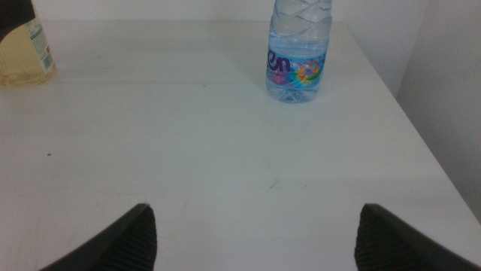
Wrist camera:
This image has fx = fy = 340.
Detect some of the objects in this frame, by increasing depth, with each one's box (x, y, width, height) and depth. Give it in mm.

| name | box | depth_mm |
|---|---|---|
| clear plastic water bottle | [266, 0, 65, 103] | 343 |
| yellow liquid bottle | [0, 17, 55, 70] | 394 |

